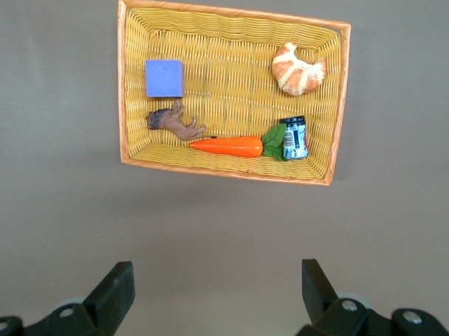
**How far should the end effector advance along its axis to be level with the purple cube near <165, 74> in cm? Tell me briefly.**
Still 35.2 cm.

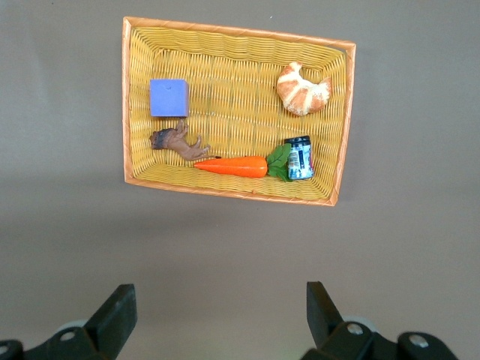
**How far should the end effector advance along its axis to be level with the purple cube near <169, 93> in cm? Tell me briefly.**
Still 35.9 cm.

